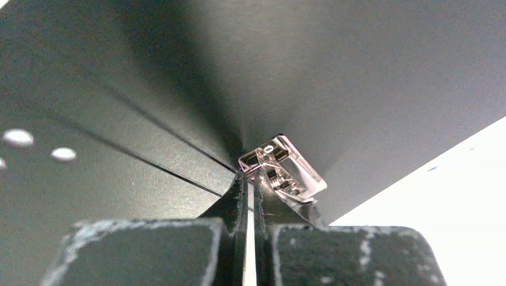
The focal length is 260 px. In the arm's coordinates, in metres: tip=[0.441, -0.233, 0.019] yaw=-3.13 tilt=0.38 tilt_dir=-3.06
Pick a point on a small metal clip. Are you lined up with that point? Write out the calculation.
Small metal clip: at (296, 181)
Where the gripper would land: (248, 169)
Offset right in the picture ~ 0.027 m
Offset up in the picture ~ -0.012 m
Picture right, in the arm's axes = (cos(yaw), sin(yaw)) = (cos(-3.13), sin(-3.13)) = (-1.000, -0.012)
Picture up, in the arm's axes = (-sin(yaw), cos(yaw)) = (0.012, -1.000)
Move = offset right * picture right + offset up * picture up = 0.027 * (-1.000, -0.012) + (-0.012) * (0.012, -1.000) = (-0.027, 0.012) m
Target = tip + move = (0.441, -0.233) + (-0.027, 0.012) = (0.414, -0.221) m
Length of the move = sqrt((-0.027)**2 + 0.012**2) = 0.030 m
Lined up (within 0.02 m)? 0.030 >= 0.02, so no
